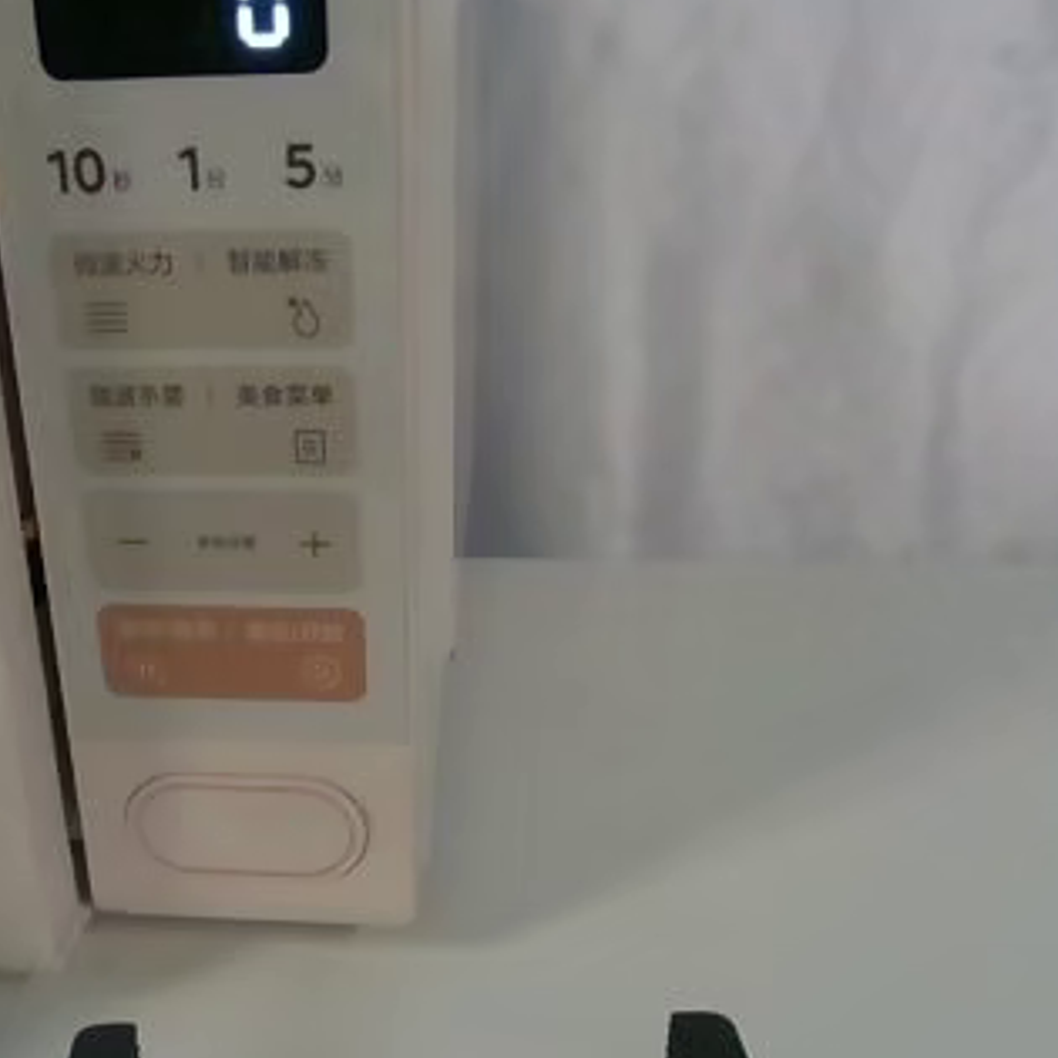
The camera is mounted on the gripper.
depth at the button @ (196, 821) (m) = 0.310
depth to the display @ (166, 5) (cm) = 23.1
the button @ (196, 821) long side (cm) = 5.6
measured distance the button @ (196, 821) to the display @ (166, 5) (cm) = 17.4
